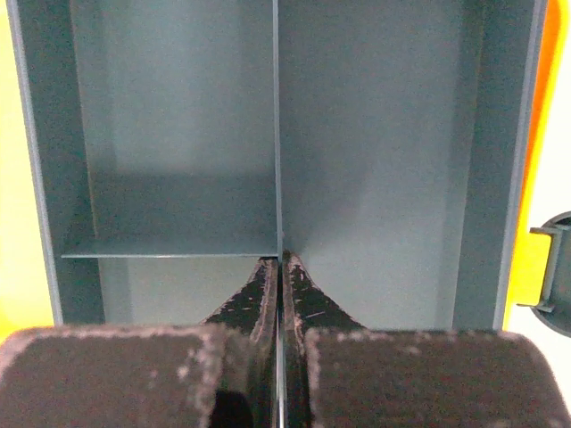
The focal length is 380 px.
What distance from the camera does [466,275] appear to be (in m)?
0.156

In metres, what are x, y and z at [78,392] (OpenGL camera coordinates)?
(-0.017, -0.015, -0.031)

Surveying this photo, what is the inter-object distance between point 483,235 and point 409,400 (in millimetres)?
132

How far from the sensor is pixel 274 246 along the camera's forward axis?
0.141 meters

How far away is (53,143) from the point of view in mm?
132

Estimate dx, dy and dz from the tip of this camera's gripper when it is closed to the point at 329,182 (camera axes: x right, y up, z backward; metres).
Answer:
(0.019, 0.030, -0.001)

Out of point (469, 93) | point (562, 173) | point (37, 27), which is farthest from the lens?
point (562, 173)

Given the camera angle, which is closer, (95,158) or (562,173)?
(95,158)

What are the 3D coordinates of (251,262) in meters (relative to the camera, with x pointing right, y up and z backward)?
(-0.014, -0.020, -0.158)

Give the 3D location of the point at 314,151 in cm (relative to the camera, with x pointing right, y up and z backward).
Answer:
(1.1, 2.4, -14.7)

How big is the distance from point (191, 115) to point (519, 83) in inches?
4.45

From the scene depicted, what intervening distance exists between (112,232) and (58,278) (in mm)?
27

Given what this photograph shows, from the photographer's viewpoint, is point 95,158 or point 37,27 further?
point 95,158

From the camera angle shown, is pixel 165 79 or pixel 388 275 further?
pixel 388 275

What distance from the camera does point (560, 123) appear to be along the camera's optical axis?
0.246 metres

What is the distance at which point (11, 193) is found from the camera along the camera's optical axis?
226 mm

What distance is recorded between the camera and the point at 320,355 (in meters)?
0.033

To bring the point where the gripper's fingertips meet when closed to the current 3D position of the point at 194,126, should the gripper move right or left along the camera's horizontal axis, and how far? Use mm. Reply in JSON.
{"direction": "left", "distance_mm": 33}

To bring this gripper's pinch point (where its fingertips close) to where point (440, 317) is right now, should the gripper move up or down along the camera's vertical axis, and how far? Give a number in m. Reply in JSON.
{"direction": "down", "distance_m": 0.027}

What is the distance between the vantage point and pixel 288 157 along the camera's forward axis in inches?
5.80

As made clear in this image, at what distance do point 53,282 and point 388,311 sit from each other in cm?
13.2

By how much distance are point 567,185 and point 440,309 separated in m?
0.157

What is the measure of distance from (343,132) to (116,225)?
0.097 m

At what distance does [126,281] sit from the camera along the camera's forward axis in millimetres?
160

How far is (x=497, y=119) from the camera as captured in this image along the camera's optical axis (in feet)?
0.440

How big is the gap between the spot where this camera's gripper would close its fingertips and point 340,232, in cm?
2.7

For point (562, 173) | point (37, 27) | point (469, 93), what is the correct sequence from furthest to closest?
1. point (562, 173)
2. point (469, 93)
3. point (37, 27)
